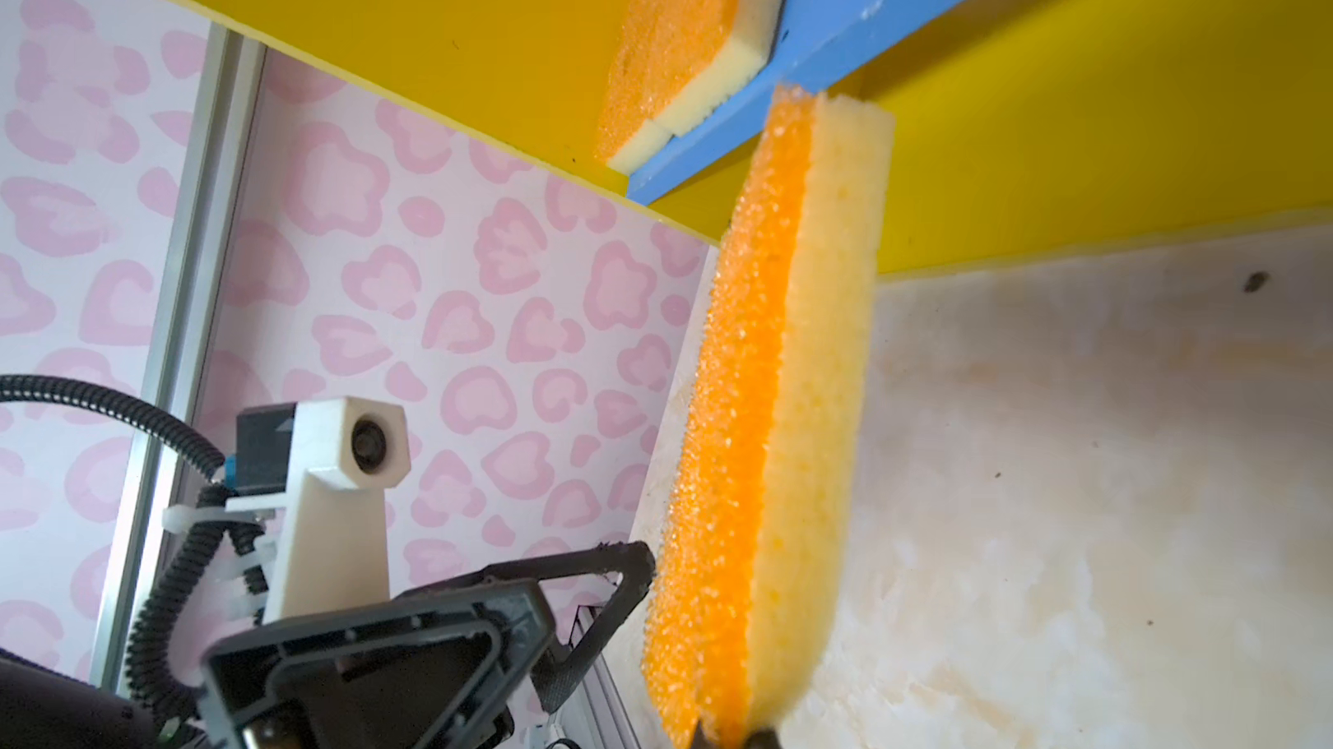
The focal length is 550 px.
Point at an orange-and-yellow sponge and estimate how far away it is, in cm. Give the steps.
Position in the image: (759, 511)
Edges: (715, 741), (842, 98)
Size in the image = √((842 - 715)² + (741 - 98)²) = 655 px
Real size ≈ 9.4 cm
Depth = focal length × real size / size in the image = 550 × 9.4 / 655 = 7.9 cm
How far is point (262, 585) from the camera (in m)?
0.20
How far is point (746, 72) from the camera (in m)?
0.18
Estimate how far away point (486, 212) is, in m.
0.54
